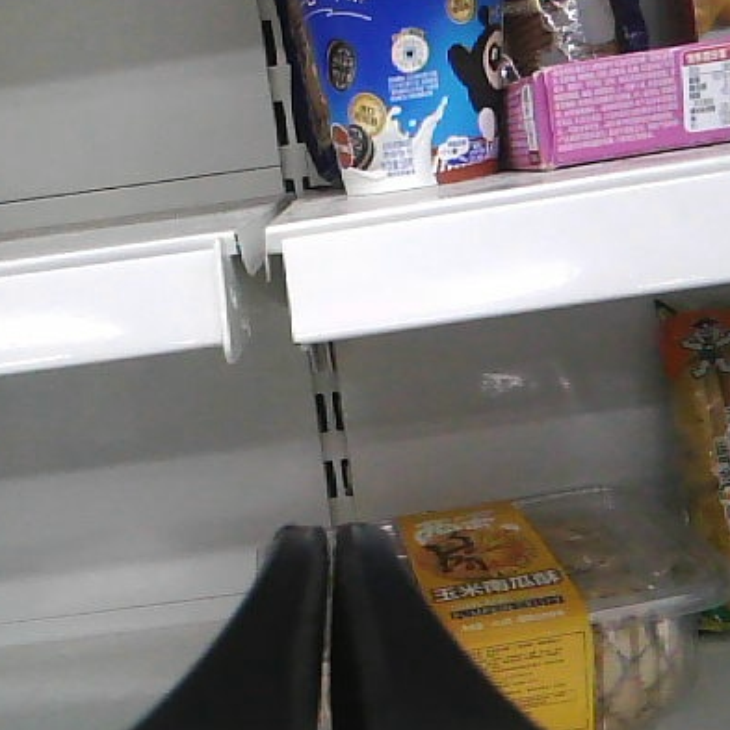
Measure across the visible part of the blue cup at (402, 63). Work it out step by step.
True span ≈ 7.8 cm
Endpoints: (318, 70), (509, 56)
Span in pixels = √((509 - 318)² + (70 - 56)²) = 192 px
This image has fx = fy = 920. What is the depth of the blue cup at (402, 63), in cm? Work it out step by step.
Depth = focal length · true span / span in pixels = 920 · 7.8 / 192 = 37.4 cm
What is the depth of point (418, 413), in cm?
63.8
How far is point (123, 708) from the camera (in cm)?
57.3
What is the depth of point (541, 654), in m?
0.448
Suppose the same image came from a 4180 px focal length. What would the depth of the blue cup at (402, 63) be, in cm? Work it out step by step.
Depth = focal length · true span / span in pixels = 4180 · 7.8 / 192 = 169.8 cm
